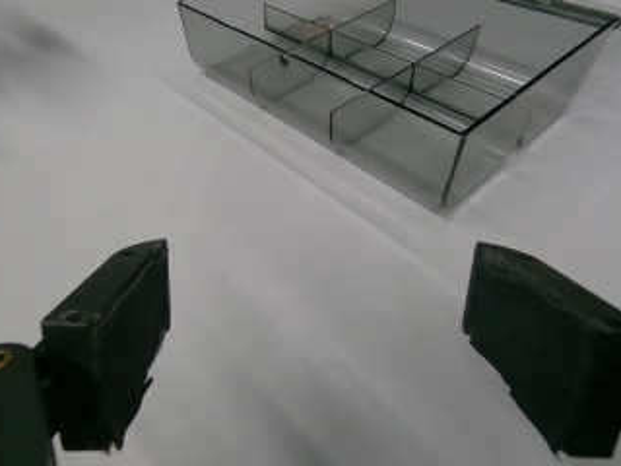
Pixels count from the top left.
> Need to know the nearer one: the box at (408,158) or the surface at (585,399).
The surface at (585,399).
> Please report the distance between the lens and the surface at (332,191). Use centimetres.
Approx. 20 cm.
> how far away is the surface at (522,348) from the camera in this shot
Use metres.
Approx. 0.08 m.
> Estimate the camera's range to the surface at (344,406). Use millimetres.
Approx. 133 mm.
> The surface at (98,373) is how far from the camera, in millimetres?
Approx. 61 mm.
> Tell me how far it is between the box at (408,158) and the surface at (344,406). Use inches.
Approx. 4 in.
